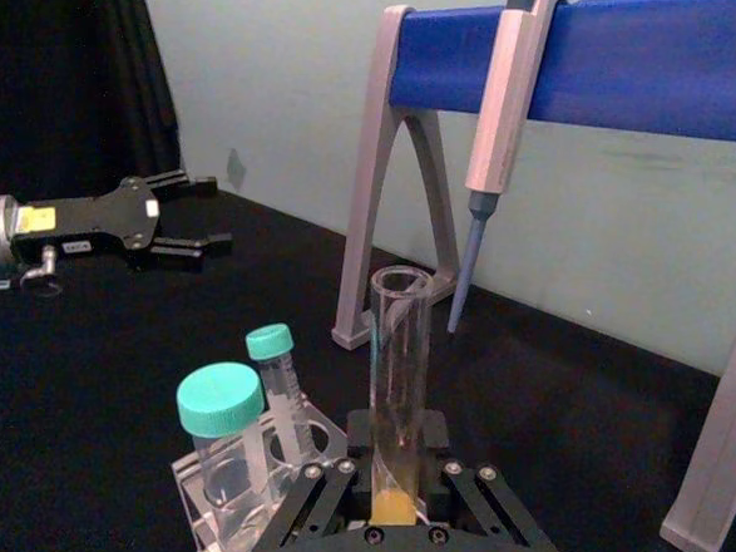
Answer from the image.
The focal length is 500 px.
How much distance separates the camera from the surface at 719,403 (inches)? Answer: About 9.3 in.
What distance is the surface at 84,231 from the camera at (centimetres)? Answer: 35.8 cm.
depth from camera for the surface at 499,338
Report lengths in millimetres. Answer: Depth: 444 mm.
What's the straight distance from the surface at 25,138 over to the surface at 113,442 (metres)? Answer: roughly 0.716 m
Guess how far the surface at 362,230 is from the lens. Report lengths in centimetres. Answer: Close to 40.1 cm.
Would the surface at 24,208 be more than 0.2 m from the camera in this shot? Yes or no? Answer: Yes
